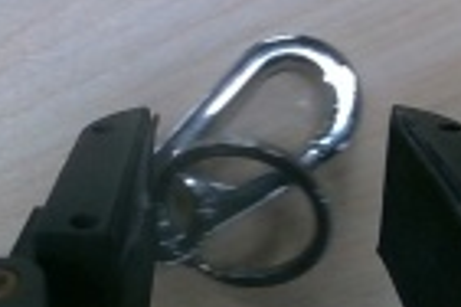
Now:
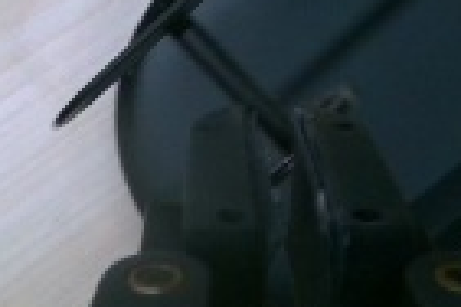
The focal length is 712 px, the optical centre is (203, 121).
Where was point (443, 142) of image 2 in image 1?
out of view
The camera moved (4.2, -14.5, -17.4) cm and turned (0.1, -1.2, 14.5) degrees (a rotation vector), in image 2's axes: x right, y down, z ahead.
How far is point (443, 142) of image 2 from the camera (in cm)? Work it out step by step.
In image 1: out of view, so can't triangulate
Depth by eye ≈ 29.8 cm
